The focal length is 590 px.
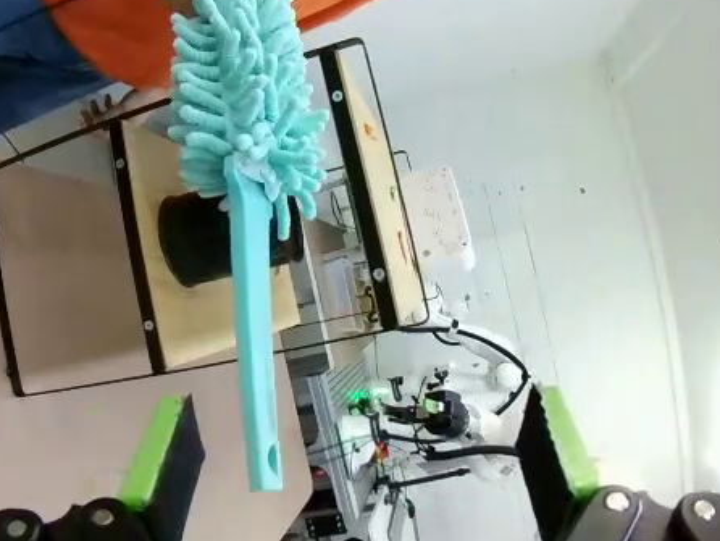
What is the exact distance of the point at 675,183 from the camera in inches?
112.97

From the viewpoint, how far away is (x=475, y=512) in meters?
3.66

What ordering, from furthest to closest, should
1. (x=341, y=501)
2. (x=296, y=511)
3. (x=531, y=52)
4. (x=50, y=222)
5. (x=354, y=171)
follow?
(x=531, y=52), (x=341, y=501), (x=296, y=511), (x=50, y=222), (x=354, y=171)

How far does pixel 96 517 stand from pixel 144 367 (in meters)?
0.63

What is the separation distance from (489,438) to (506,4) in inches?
88.68

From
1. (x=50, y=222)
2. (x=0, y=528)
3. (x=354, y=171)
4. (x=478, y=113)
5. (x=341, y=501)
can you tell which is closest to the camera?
(x=0, y=528)

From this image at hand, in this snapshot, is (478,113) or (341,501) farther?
(478,113)

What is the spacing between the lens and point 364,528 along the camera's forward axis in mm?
2101

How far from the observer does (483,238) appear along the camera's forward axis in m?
3.60

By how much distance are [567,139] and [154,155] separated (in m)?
3.41

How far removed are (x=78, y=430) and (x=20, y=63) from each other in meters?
0.50

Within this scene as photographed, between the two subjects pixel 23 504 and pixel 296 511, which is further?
pixel 296 511

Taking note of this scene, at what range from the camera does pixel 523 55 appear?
323.2 centimetres

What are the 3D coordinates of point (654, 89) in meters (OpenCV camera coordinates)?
(1.601, -0.940, 2.777)

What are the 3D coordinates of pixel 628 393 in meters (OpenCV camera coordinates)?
(1.725, 0.789, 3.437)

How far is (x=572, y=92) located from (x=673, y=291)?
1379mm

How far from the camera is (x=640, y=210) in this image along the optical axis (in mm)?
3380

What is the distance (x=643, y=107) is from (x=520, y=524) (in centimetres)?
271.7

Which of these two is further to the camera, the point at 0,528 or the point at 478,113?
the point at 478,113

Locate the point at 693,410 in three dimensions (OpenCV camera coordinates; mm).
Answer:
(2098, 888, 3201)

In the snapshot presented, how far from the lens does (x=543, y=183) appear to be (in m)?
3.50

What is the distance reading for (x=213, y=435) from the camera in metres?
0.82

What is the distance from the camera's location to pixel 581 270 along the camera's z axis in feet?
11.39
